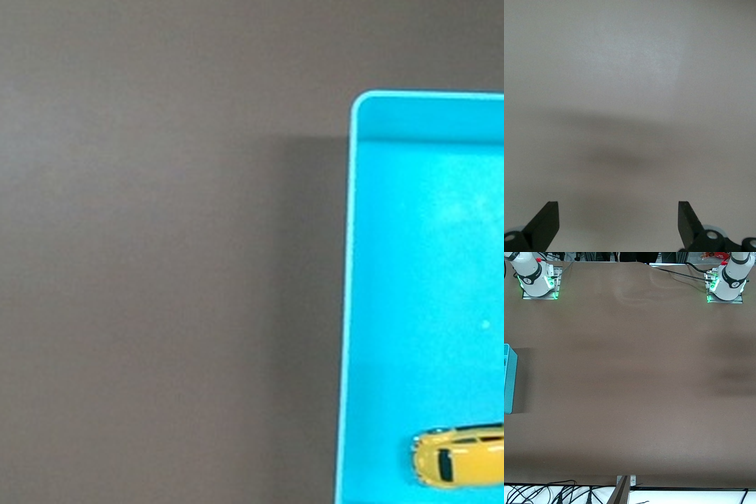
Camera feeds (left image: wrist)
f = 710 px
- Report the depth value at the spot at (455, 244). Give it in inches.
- Depth: 22 in.
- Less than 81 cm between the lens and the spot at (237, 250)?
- Yes.
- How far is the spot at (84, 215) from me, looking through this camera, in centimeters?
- Approximately 59 cm.
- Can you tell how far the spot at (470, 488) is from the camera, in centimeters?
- Maybe 56 cm.
